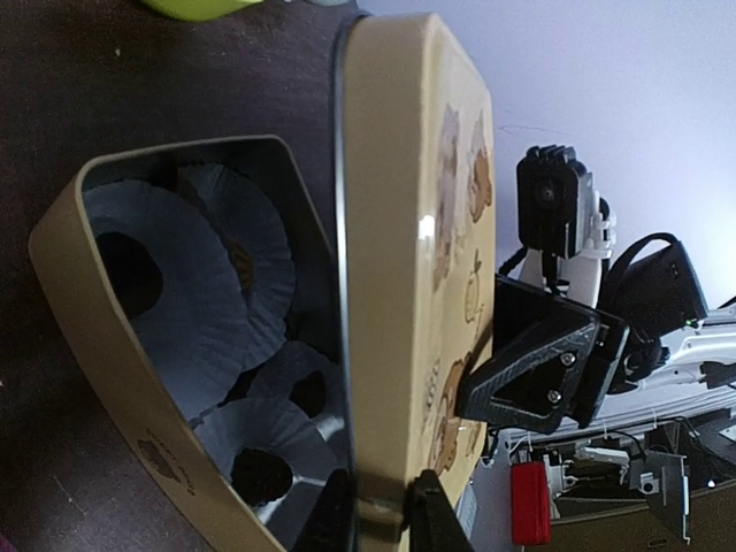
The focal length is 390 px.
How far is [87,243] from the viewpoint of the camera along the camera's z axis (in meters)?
0.079

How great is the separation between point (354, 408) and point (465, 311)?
6.7 centimetres

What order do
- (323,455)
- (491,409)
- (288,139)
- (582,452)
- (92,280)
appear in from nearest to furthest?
(92,280), (491,409), (323,455), (288,139), (582,452)

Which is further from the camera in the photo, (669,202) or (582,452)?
(582,452)

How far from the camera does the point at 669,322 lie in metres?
0.201

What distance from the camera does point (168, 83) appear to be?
0.555 ft

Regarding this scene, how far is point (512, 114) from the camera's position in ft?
1.951

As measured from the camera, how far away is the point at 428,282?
2.71 inches

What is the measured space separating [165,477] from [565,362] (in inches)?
7.07

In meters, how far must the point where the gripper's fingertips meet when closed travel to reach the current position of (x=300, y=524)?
0.114

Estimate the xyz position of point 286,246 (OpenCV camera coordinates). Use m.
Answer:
(-0.048, -0.021, 0.197)

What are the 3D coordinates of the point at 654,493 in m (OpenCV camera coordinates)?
(0.673, 0.505, 0.683)

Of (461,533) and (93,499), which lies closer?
(461,533)

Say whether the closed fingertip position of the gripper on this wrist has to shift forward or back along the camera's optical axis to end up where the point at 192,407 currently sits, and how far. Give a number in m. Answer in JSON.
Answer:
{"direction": "forward", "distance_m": 0.045}

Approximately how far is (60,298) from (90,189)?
0.043m

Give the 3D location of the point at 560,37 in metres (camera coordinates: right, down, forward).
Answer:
(0.310, -0.424, 0.517)

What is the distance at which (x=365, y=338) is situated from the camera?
0.220ft

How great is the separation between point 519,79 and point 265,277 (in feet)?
1.955

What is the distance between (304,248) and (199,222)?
0.215 feet

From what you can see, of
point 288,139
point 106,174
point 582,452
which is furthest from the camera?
point 582,452

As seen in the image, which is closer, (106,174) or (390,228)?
(390,228)

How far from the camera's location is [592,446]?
3.656 feet

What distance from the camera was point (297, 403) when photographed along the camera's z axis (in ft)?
0.633

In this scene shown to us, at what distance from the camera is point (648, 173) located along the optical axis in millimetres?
540

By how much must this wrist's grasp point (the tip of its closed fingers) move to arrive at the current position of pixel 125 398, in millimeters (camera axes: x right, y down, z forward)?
(-81, -18, 8)

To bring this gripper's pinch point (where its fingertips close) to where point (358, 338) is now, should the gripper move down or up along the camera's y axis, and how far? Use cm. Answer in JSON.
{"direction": "up", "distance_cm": 4.4}

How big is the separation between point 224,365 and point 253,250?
6.0 centimetres
